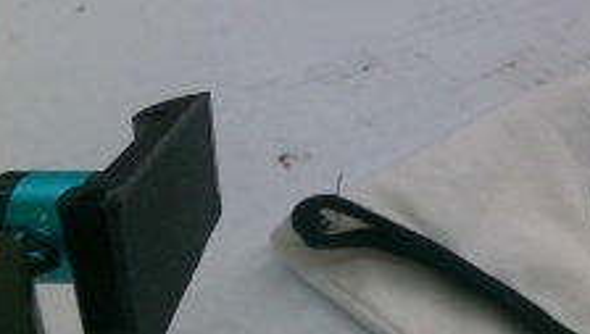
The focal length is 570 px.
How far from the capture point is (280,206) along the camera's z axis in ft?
0.649

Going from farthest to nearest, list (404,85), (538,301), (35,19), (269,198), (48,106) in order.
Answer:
(35,19) → (404,85) → (48,106) → (269,198) → (538,301)

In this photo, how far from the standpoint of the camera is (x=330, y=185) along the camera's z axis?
20.6cm

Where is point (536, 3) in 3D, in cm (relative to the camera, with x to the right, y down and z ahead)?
(14.8, -10.0, 33.2)

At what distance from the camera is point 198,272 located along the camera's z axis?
17.7 cm

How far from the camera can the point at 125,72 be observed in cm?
25.7

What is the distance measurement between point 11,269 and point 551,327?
0.452 ft

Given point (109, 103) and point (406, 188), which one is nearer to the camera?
point (406, 188)

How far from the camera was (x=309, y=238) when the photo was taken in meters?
0.175

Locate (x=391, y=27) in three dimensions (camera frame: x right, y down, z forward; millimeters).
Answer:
(51, -74, 297)

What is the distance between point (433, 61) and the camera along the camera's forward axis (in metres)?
0.273

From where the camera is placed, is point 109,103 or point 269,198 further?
point 109,103

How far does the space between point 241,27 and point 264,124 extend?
8.3 cm

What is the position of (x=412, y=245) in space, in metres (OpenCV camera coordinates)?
(0.036, 0.024, 0.173)

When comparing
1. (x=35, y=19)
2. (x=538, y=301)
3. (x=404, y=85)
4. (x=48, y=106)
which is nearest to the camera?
(x=538, y=301)

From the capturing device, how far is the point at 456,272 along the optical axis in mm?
169

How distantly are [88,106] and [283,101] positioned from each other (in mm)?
77

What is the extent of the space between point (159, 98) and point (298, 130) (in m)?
0.061

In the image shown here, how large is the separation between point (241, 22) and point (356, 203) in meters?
0.146

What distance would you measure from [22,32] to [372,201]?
18.9 cm

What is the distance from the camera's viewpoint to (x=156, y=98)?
0.799ft

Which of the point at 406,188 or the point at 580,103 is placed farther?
the point at 580,103

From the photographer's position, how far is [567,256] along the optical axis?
182 mm
